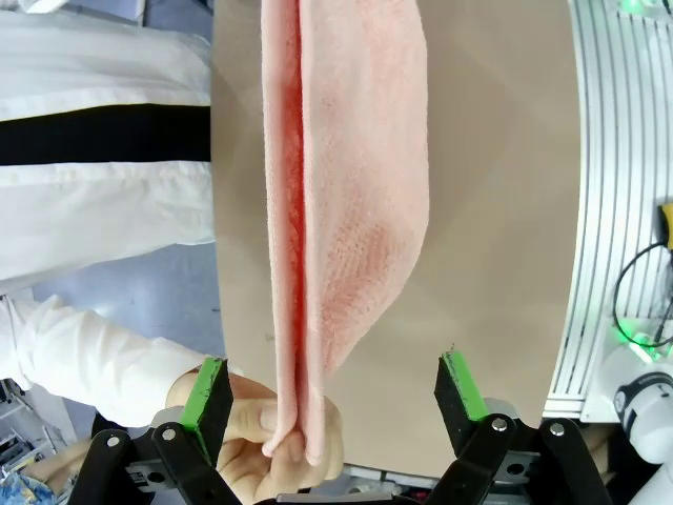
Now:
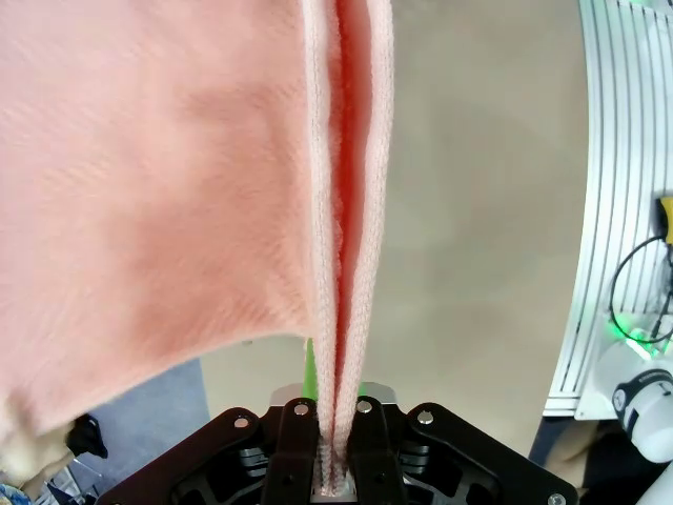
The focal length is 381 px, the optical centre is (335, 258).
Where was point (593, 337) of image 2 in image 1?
[597, 341]
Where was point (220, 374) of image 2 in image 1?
[241, 367]
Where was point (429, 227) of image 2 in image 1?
[431, 233]
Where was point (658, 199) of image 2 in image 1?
[660, 206]
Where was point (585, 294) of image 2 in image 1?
[588, 298]
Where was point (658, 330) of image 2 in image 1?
[661, 335]
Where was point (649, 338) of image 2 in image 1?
[652, 342]
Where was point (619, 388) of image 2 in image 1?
[620, 390]
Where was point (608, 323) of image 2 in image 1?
[611, 327]
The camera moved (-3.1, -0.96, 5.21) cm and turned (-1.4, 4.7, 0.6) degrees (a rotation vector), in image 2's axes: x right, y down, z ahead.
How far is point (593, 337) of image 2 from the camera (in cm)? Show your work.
Same point in image 1: (597, 341)
Lens distortion: too large to triangulate
Depth by eye ≈ 59.9 cm
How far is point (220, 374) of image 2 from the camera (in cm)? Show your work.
Same point in image 1: (241, 367)
Lens distortion: too large to triangulate
Depth by eye ≈ 63.6 cm
